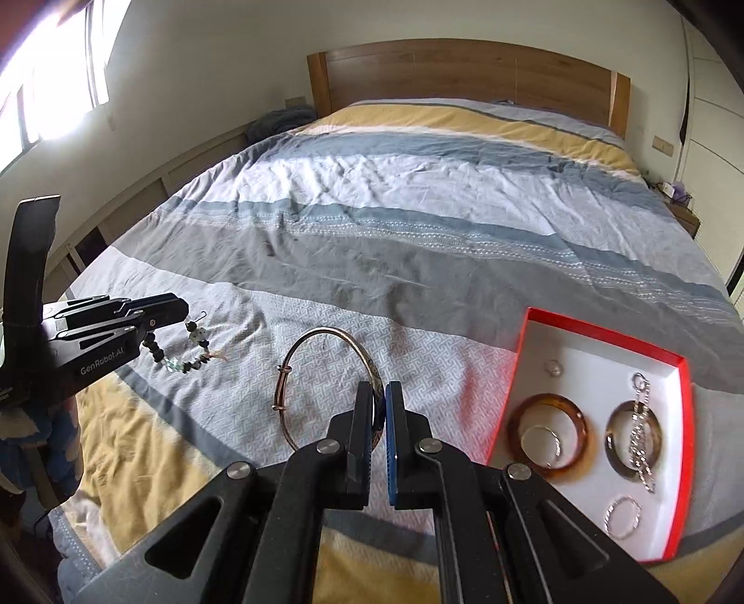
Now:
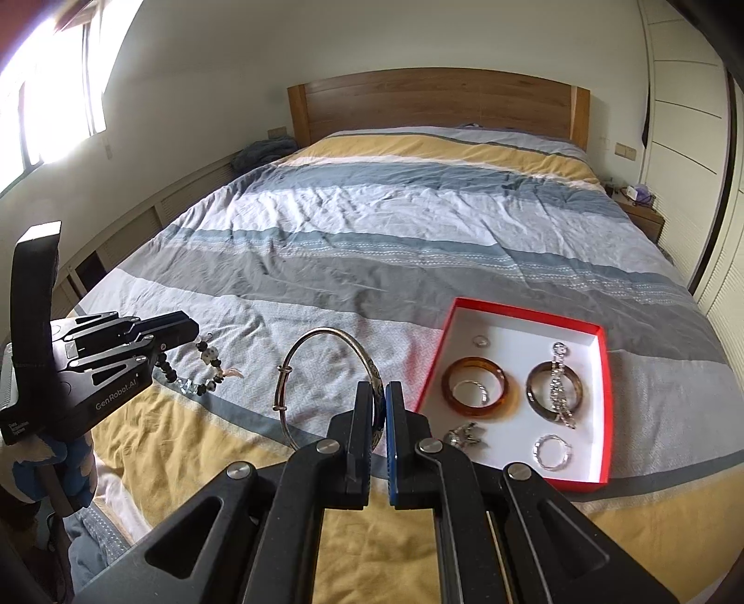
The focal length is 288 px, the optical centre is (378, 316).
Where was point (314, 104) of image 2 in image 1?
[335, 72]
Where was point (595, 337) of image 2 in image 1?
[676, 369]
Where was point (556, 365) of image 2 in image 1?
[639, 407]
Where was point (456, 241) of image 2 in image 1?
[509, 227]
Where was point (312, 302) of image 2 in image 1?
[329, 299]
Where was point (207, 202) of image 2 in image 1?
[214, 171]
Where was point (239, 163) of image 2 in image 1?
[253, 133]
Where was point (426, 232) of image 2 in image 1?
[471, 212]
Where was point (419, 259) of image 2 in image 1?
[467, 245]
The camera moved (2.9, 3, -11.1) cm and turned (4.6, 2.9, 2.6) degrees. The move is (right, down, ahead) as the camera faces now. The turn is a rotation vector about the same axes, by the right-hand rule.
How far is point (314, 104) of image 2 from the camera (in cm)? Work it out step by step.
Same point in image 1: (335, 72)
Lens distortion: too large to triangulate
Depth ≈ 146.8 cm
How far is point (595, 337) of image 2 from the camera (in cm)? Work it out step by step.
Same point in image 1: (676, 369)
Lens distortion: too large to triangulate
Depth ≈ 29.8 cm
